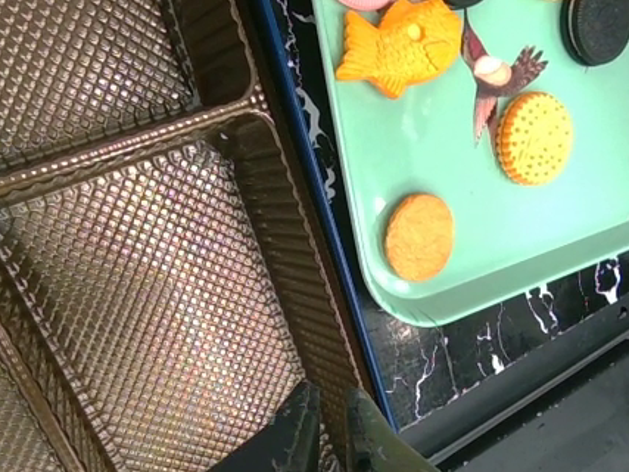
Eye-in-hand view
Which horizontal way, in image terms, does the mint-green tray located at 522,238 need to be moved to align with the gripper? left
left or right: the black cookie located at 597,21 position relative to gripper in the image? right
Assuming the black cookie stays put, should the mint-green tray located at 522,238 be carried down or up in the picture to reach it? up
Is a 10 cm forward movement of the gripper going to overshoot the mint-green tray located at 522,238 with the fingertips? no
